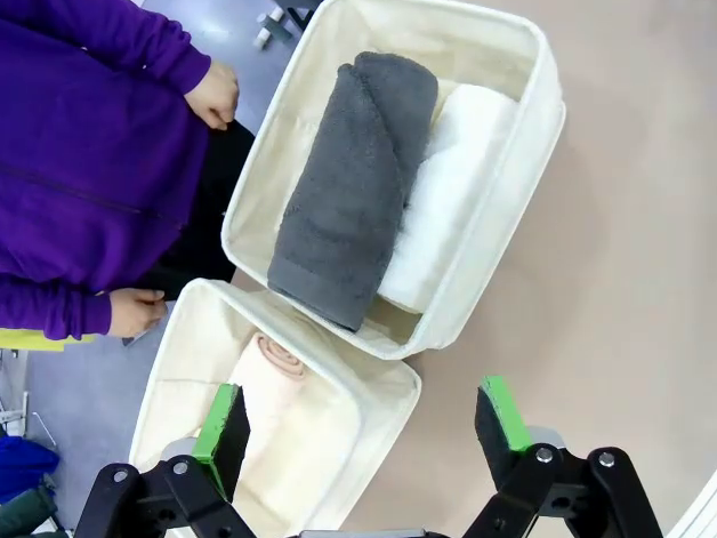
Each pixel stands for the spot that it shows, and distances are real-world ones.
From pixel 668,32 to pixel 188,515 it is 49.6 centimetres.
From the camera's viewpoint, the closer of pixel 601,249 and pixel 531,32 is pixel 531,32.
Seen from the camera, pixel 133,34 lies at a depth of 44.0 centimetres.
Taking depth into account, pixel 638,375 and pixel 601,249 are 11.9 centimetres apart.
